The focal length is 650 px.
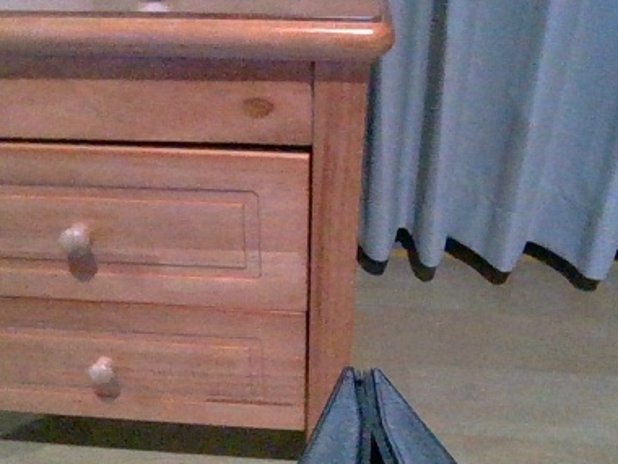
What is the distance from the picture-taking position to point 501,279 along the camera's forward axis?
1.077 m

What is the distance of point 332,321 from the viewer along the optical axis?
56.4 centimetres

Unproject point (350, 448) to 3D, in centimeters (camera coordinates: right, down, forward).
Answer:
(0.5, 2.6, 7.9)

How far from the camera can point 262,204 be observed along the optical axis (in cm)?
51.0

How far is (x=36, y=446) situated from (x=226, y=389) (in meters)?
0.303

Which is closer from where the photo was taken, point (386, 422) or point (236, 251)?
point (386, 422)

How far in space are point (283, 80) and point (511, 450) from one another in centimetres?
54.6

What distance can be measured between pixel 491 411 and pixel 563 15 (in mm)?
517

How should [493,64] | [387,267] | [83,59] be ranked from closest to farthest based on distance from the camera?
1. [83,59]
2. [493,64]
3. [387,267]

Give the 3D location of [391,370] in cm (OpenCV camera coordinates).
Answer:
(11.3, 19.0, 88.8)

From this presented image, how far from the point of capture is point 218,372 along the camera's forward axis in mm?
609

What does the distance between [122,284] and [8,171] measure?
131mm

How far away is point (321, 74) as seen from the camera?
0.451 metres

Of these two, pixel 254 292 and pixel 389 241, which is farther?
pixel 389 241

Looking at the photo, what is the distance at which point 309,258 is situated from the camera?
1.758ft

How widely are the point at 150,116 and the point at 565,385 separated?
2.182ft

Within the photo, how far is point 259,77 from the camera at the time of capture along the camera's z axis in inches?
18.02

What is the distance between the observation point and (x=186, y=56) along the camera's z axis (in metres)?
0.449

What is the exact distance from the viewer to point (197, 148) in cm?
49.4

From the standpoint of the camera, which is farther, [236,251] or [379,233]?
[379,233]

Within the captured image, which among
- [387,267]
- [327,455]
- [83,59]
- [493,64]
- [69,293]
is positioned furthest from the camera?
[387,267]

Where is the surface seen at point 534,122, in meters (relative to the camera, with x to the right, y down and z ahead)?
(0.315, -0.153, 0.911)

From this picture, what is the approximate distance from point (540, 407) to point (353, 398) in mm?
820
